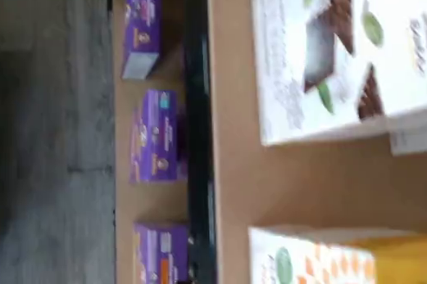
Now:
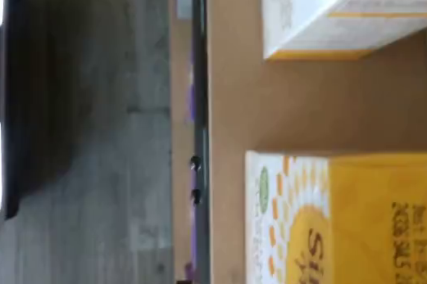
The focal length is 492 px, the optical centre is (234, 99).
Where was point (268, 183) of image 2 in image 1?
[291, 263]
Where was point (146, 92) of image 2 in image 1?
[88, 152]
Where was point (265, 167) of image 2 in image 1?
[284, 248]
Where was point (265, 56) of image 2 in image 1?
[264, 142]
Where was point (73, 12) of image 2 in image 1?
[13, 71]
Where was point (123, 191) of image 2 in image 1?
[62, 255]
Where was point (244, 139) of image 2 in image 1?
[248, 217]
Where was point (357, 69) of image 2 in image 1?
[336, 153]
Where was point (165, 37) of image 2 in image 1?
[108, 96]
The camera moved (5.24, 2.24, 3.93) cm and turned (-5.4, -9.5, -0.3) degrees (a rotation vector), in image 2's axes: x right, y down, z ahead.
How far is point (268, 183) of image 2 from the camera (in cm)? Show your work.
Same point in image 1: (291, 263)
Lens distortion: small
Without the rotation = (291, 263) rotated by (5.4, 9.5, 0.3) degrees = (373, 218)
Parallax in x = 373 - 268 = 105 px
Pixels from centre = 373 - 234 = 139 px
Depth = (focal length * move right - pixels from centre * move ahead) / parallax = (492 * 5.24 - 139 * 3.93) / 105 = (2578.08 - 546.27) / 105 = 2031.81 / 105 = 19.4 cm
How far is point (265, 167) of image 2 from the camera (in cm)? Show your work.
Same point in image 1: (284, 248)
Lens distortion: small
Without the rotation = (284, 248) rotated by (5.4, 9.5, 0.3) degrees = (366, 203)
Parallax in x = 366 - 265 = 101 px
Pixels from centre = 366 - 234 = 132 px
Depth = (focal length * move right - pixels from centre * move ahead) / parallax = (492 * 5.24 - 132 * 3.93) / 101 = (2578.08 - 518.76) / 101 = 2059.32 / 101 = 20.4 cm
